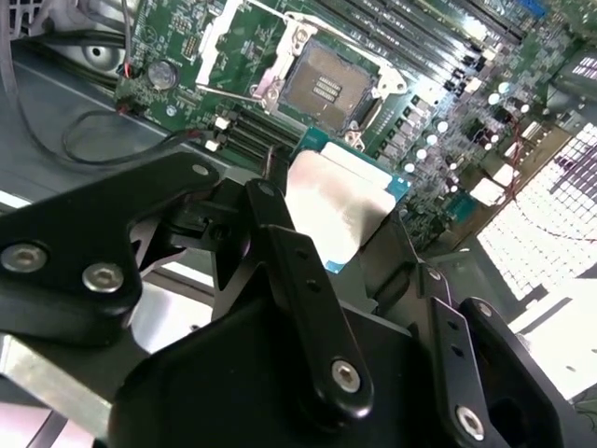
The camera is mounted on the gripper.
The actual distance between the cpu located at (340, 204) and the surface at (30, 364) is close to 11 cm.
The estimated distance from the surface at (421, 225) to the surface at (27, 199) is 30 cm.
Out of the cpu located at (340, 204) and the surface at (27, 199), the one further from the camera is the surface at (27, 199).
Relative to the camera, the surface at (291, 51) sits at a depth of 26 cm.
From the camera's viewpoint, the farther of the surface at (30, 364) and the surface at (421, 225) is the surface at (421, 225).
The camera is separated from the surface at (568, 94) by 26 cm.
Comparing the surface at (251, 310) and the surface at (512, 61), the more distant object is the surface at (512, 61).
